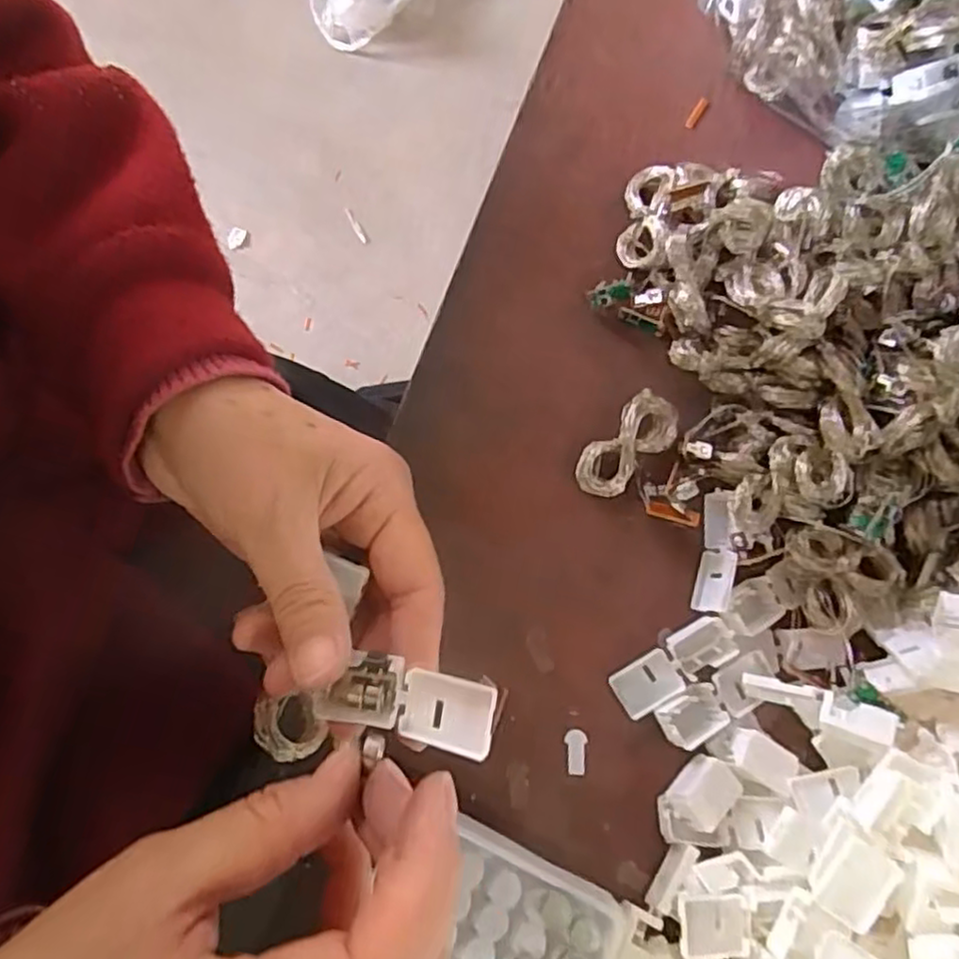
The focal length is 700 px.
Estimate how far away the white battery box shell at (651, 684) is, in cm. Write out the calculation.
Endpoints: (618, 703), (678, 665)
Actual span ≈ 3.1 cm
Apparent span = √((678 − 618)² + (703 − 665)²) = 71 px
Depth = focal length × actual span ÷ apparent span = 700 × 3.1 ÷ 71 = 30.6 cm
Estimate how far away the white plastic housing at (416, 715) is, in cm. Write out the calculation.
Endpoints: (315, 694), (491, 744)
Actual span ≈ 5.4 cm
Apparent span = √((491 − 315)² + (744 − 694)²) = 183 px
Depth = focal length × actual span ÷ apparent span = 700 × 5.4 ÷ 183 = 20.7 cm
